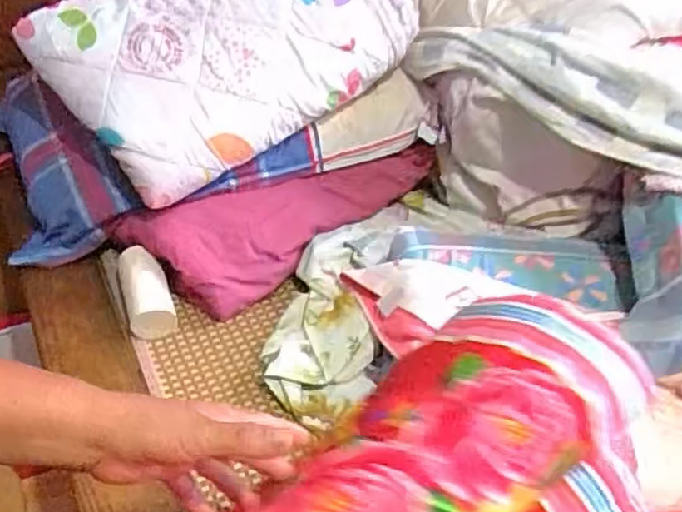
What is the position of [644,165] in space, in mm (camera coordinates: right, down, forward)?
(325, -94, 836)

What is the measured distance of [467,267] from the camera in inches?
32.59

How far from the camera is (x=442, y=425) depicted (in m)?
0.48

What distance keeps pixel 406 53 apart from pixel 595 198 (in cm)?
32.3

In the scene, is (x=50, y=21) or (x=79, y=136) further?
(x=79, y=136)

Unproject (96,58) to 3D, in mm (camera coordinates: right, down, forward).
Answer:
(-311, -248, 831)

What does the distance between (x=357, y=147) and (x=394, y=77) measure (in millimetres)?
110

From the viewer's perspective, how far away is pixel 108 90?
823mm

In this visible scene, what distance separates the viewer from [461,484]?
442 mm

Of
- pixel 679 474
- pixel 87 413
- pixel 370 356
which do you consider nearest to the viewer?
pixel 87 413

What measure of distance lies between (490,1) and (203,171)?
44.8 cm

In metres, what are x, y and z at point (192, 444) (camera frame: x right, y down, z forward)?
(-0.086, 0.109, 0.370)

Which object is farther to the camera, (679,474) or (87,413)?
(679,474)

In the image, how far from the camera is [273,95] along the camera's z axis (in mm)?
883

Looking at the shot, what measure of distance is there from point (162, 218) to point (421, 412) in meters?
0.48

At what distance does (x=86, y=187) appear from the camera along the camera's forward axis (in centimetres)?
88.7

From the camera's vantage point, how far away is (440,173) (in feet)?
3.47

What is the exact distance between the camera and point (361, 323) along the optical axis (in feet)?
2.66

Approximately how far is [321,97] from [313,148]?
6.9 cm

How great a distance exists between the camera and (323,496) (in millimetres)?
422

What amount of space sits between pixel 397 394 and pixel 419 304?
252 mm

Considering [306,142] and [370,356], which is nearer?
[370,356]

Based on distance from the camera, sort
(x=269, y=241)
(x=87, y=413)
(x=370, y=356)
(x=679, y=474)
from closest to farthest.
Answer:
(x=87, y=413), (x=679, y=474), (x=370, y=356), (x=269, y=241)
